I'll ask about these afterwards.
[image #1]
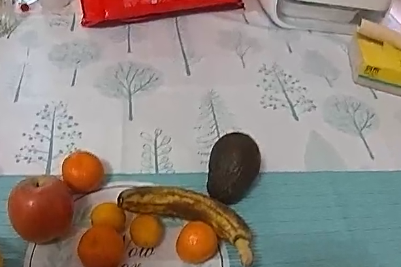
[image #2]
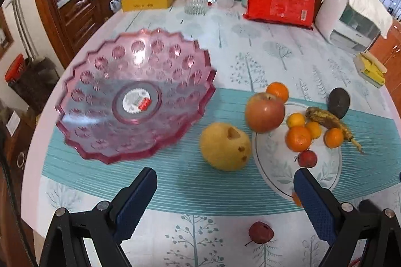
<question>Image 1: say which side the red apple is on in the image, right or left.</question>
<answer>left</answer>
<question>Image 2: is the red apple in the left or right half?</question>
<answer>right</answer>
